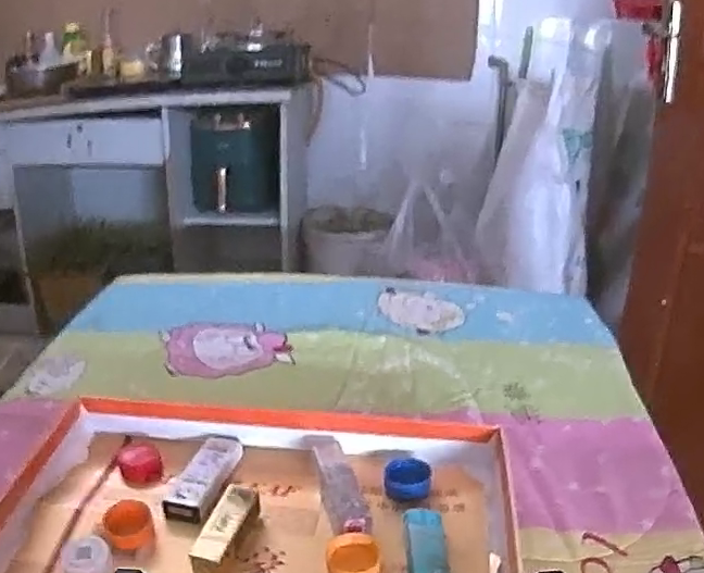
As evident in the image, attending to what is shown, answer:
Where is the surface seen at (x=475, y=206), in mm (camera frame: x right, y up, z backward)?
(378, 254, -2049)

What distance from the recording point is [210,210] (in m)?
1.911

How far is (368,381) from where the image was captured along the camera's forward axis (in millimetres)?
538

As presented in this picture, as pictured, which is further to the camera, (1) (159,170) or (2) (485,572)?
(1) (159,170)

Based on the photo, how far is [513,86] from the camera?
6.744 ft

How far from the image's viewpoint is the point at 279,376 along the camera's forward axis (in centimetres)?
54.5

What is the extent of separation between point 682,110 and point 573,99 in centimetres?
50.6

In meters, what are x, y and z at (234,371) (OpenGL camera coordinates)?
(-0.099, -0.070, -0.553)

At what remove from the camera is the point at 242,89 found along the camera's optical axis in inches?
65.33

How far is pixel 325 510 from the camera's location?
0.388 metres

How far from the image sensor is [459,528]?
37.3 centimetres

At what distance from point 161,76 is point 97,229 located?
1.828 feet

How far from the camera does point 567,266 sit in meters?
1.529

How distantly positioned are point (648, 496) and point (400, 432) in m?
0.178

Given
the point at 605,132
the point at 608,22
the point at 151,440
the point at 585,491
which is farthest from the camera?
the point at 608,22

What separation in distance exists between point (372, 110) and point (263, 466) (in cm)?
185.7

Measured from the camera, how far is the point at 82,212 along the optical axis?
2.119 meters

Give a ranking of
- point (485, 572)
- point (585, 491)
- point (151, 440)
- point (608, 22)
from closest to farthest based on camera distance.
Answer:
1. point (485, 572)
2. point (585, 491)
3. point (151, 440)
4. point (608, 22)

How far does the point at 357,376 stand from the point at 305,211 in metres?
1.678

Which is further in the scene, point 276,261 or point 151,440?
point 276,261

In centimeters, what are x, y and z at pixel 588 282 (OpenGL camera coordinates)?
(62.1, 2.6, -170.0)

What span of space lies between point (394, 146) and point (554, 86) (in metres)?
0.850

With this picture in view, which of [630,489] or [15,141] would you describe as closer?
[630,489]
